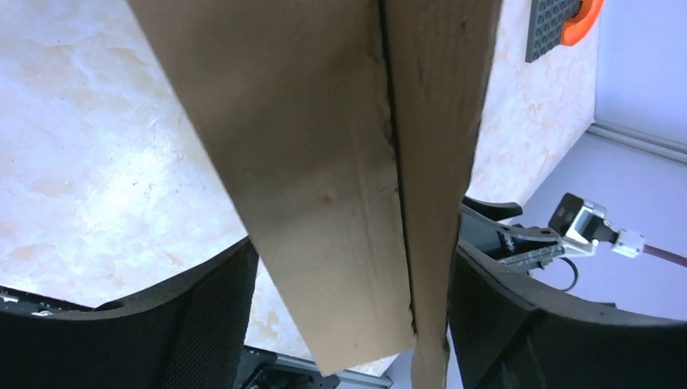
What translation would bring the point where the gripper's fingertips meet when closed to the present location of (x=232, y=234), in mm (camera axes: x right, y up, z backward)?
(-112, -19, -186)

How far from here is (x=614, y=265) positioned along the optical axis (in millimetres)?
654

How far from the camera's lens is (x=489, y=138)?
0.527 m

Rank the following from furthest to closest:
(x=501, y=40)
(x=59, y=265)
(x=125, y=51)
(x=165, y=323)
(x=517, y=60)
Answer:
1. (x=517, y=60)
2. (x=501, y=40)
3. (x=59, y=265)
4. (x=125, y=51)
5. (x=165, y=323)

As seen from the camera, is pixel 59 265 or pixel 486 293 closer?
pixel 486 293

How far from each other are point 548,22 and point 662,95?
0.341 metres

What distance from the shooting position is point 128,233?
0.276 m

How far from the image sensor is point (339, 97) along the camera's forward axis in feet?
0.351

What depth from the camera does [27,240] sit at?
0.780 feet

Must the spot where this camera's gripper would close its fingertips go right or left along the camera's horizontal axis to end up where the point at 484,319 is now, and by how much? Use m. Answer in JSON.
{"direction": "right", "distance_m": 0.035}

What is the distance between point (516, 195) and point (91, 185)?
676 mm

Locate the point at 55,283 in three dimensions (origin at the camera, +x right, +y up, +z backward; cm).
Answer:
(-22.2, -6.7, -26.1)

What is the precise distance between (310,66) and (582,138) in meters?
0.894

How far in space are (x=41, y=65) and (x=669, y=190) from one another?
924 mm

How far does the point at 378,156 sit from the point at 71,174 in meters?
0.230

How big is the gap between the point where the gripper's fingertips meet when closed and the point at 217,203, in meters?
0.199

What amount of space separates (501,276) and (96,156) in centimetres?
26.4

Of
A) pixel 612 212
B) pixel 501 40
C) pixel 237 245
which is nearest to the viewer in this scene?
pixel 237 245

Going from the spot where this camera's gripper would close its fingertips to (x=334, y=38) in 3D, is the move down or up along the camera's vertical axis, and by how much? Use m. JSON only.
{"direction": "up", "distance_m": 0.063}

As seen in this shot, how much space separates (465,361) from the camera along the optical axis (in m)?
0.106

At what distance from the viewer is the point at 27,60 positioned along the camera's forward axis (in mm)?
197

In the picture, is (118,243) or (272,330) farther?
(272,330)

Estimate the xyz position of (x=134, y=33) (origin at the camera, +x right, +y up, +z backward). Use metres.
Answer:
(-0.136, 0.102, -0.220)

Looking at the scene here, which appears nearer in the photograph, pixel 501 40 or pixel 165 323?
pixel 165 323

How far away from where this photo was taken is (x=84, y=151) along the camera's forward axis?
23.3 cm

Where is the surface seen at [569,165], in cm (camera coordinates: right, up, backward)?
(49.6, 6.5, -78.4)

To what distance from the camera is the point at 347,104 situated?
108mm
